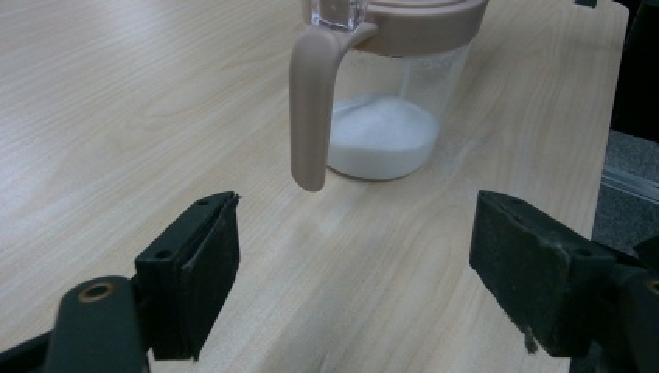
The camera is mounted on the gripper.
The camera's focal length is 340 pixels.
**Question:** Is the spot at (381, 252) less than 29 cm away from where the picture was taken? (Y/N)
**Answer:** Y

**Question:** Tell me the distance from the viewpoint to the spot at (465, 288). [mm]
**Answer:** 152 mm

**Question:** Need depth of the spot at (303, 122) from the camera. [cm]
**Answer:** 13 cm

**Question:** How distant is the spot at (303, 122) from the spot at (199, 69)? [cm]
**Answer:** 17 cm

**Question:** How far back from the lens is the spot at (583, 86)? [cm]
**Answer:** 26 cm

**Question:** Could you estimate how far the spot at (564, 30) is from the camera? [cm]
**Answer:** 33 cm

